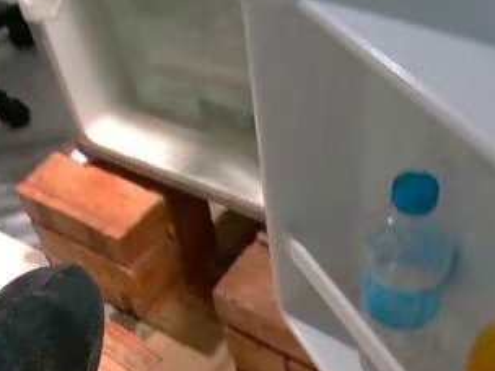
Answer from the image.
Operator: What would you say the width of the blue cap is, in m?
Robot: 0.027
